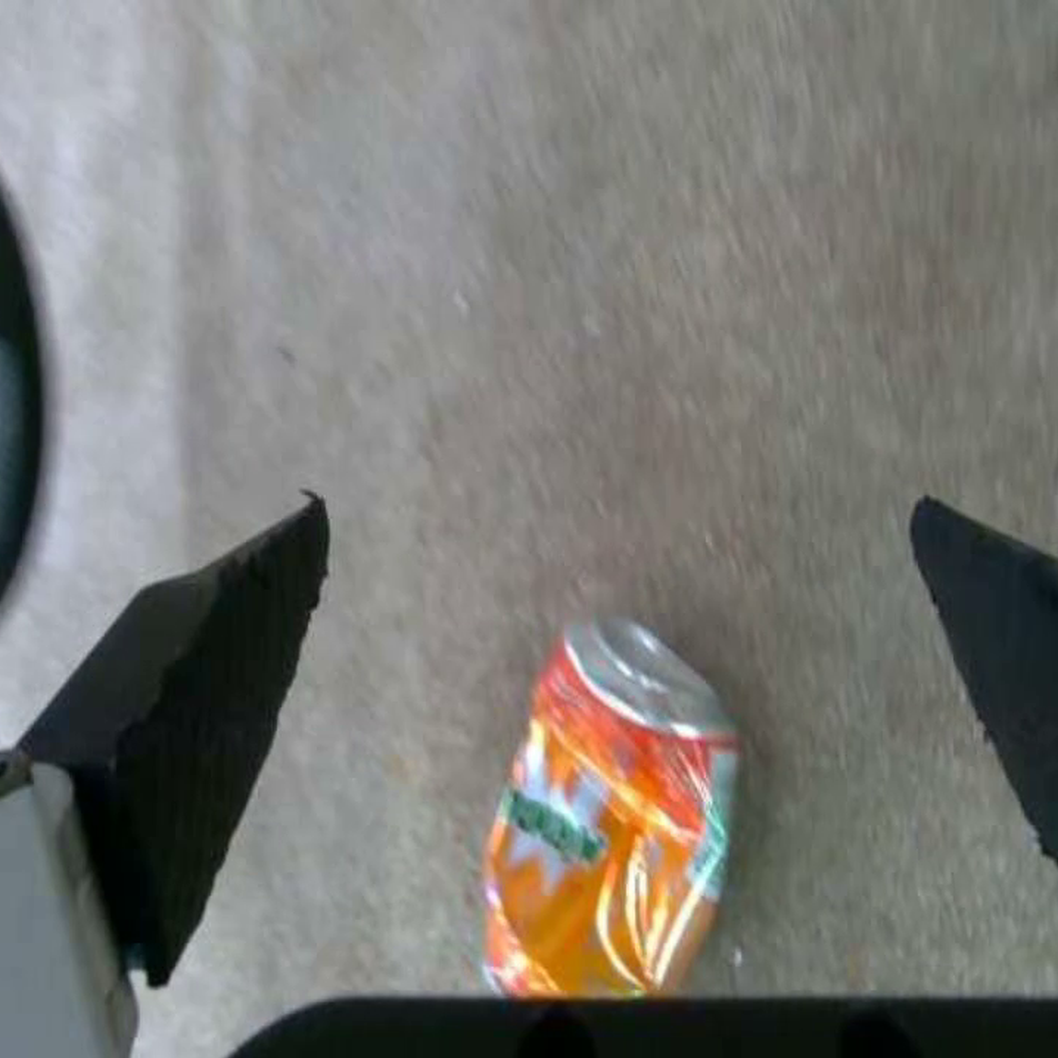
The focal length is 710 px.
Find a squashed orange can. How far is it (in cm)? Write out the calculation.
Pixel: (606, 845)
Edge pixels: (502, 799), (726, 826)
Span in pixels = √((726 - 502)² + (826 - 799)²) = 226 px
True span ≈ 7.1 cm
Distance = focal length · true span / span in pixels = 710 · 7.1 / 226 = 22.3 cm
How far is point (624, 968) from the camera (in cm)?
20.3
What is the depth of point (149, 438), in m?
0.406
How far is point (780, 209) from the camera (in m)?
0.236
